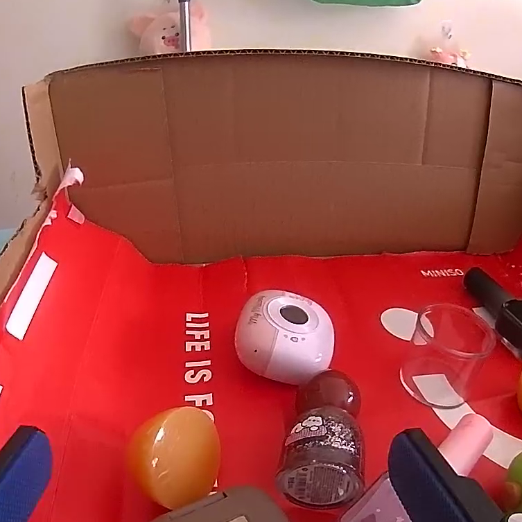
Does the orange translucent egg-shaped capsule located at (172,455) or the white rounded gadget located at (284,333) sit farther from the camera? the white rounded gadget
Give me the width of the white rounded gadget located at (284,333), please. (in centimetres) 4.5 centimetres
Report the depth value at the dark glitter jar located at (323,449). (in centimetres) 13.3 centimetres
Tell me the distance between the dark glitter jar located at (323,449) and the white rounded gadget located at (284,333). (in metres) 0.062 metres
